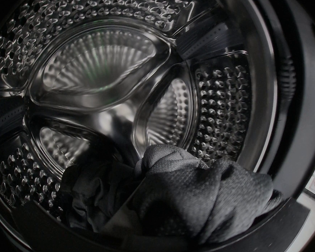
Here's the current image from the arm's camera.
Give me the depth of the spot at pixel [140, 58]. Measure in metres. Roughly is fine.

about 0.19 metres

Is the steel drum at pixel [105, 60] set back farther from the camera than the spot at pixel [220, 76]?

no

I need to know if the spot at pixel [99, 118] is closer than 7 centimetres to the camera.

no

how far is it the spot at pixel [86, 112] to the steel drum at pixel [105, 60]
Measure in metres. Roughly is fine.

about 0.12 metres

